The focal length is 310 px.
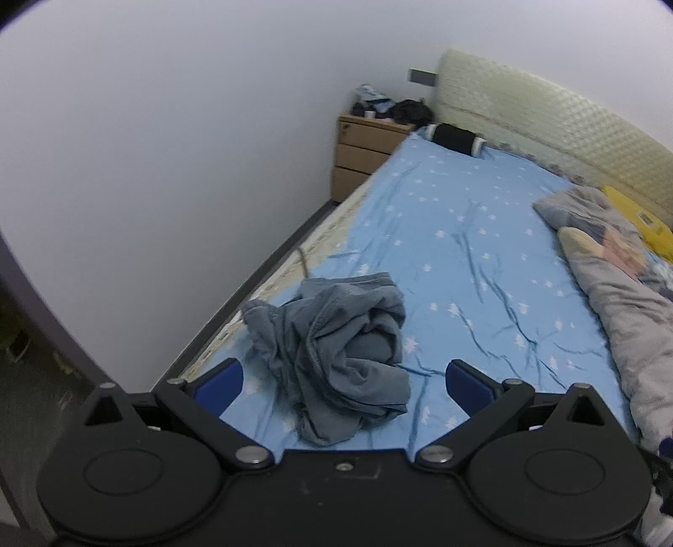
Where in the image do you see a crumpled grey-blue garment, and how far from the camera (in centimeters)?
[337, 354], 43.3 centimeters

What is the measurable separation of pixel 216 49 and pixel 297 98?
52.0cm

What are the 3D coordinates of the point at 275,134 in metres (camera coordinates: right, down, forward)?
(-0.289, -0.631, 1.168)

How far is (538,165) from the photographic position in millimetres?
1459

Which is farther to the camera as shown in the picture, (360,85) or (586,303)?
(360,85)

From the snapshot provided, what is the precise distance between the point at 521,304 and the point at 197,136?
41.97 inches

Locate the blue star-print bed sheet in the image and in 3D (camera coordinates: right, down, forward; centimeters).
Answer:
[463, 236], at (36.1, -15.4, 90.6)

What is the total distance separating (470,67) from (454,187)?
88.2 cm

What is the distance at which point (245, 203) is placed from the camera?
120.0 cm

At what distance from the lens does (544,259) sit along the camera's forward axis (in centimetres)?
86.3

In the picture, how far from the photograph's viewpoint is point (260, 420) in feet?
1.625

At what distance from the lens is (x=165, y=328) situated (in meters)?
1.025

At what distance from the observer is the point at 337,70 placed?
1317 mm

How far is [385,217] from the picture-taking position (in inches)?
37.04

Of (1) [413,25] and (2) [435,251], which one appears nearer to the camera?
(2) [435,251]

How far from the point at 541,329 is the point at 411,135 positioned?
1.216m

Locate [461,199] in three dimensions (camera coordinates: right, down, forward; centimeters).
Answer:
(42.8, -32.0, 106.9)

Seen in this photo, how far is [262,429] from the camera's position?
1.589ft

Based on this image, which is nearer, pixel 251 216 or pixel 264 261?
pixel 251 216
